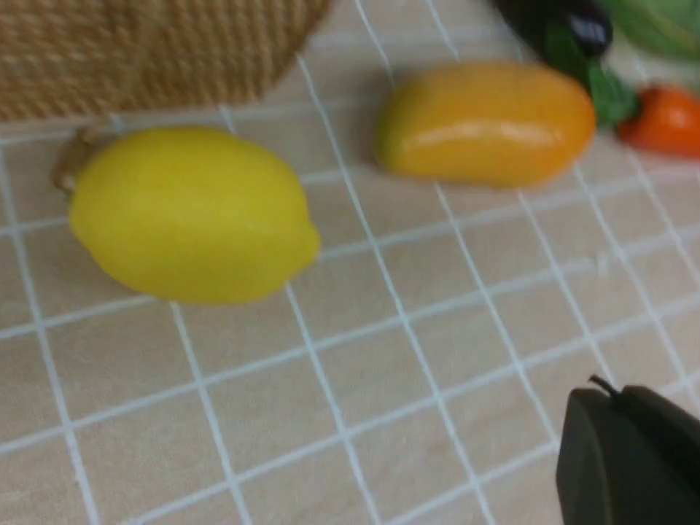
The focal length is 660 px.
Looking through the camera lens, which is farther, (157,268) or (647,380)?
(647,380)

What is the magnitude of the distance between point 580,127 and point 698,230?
0.148m

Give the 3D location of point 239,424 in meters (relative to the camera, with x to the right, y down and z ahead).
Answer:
(-0.045, 0.066, 0.268)

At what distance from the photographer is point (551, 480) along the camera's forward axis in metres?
0.307

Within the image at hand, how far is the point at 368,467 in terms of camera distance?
280mm

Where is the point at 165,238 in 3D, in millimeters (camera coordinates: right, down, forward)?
(-63, -8, 224)

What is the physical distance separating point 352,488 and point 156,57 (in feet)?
0.623

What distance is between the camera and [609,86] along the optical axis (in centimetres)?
37.3

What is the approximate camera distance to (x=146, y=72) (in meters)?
0.261

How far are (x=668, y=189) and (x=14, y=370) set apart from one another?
1.245 feet

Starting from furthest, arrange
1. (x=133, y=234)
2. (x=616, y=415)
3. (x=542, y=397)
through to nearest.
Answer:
(x=542, y=397) → (x=133, y=234) → (x=616, y=415)

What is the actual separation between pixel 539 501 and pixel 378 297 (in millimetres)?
119

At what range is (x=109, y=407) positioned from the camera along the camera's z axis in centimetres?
25.0

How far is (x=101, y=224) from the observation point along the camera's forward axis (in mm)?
225

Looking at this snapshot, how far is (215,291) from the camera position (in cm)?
24.4

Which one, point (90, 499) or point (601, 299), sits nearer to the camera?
point (90, 499)

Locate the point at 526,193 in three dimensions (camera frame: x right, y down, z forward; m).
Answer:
(0.100, -0.039, 0.374)

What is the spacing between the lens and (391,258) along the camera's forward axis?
0.325 metres

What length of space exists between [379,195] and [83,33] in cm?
15.3

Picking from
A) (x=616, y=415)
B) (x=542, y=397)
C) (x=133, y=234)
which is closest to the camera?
(x=616, y=415)

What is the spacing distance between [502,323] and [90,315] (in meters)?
0.194

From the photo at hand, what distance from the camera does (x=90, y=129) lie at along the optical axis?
27.4 centimetres
